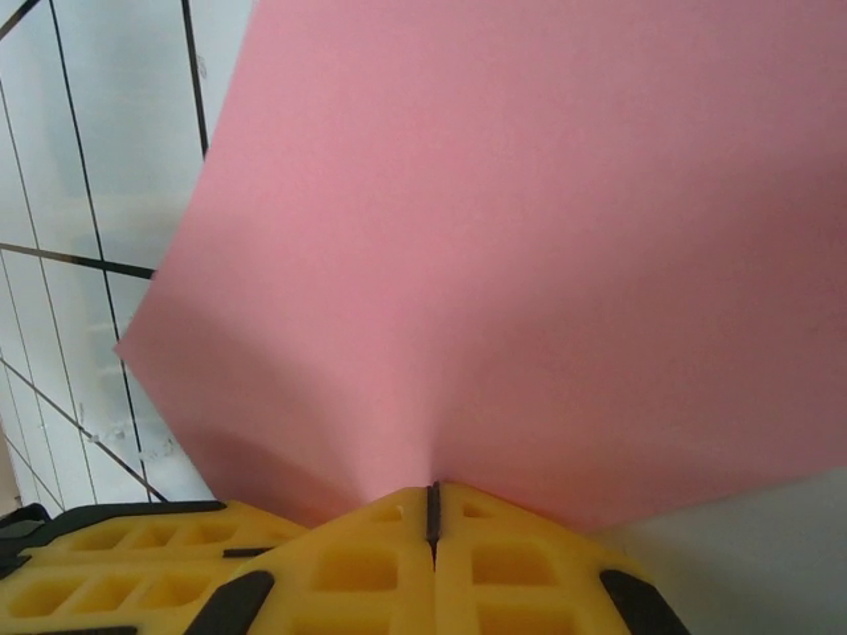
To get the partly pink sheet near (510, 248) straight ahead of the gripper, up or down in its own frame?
Up
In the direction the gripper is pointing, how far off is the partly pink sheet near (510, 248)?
0.9 centimetres
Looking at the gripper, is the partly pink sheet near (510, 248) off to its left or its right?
Right
